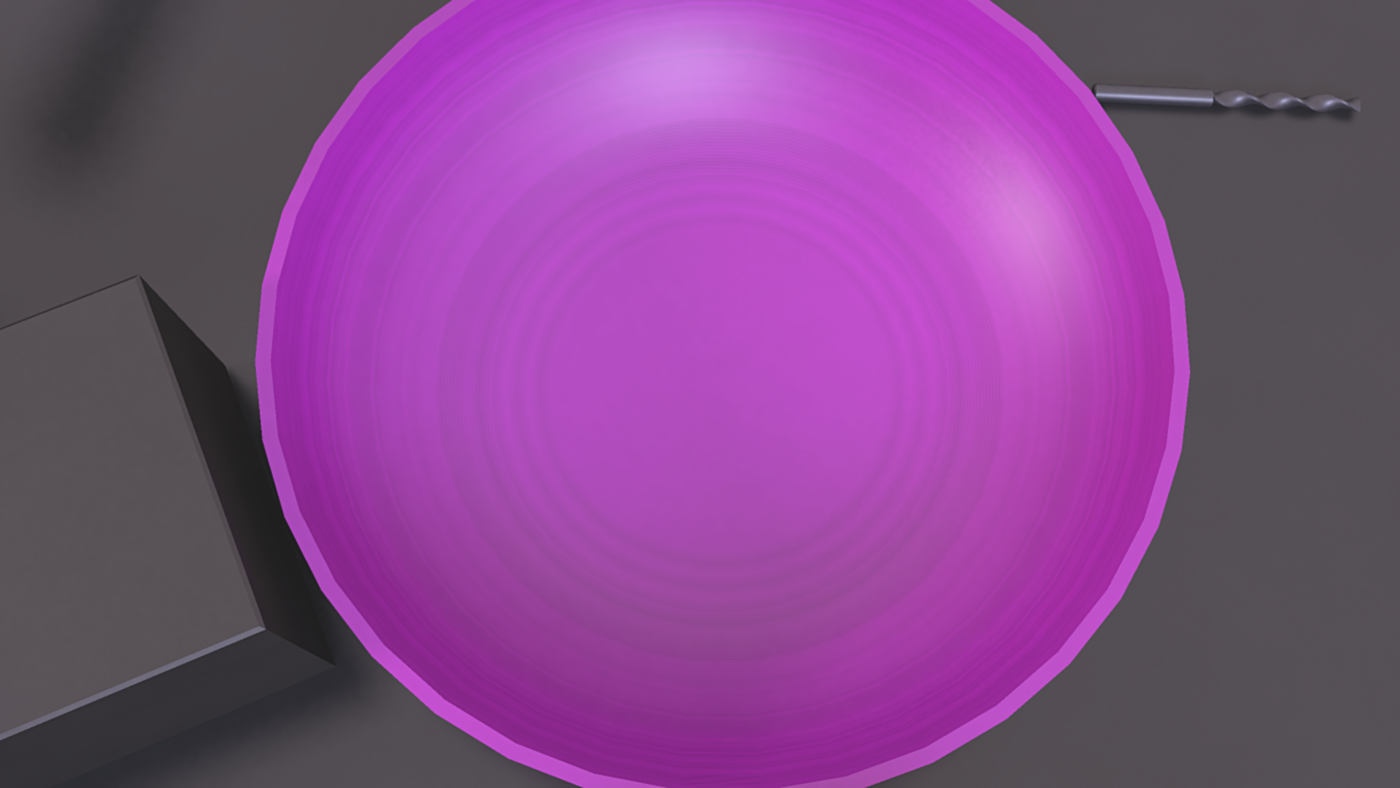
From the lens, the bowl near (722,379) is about 14.3 inches away.
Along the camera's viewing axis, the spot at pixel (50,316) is 12.0 inches out.
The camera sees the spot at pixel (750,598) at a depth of 13.7 inches.
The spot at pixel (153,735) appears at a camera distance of 13.2 inches.
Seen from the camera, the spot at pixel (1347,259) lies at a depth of 14.8 inches.
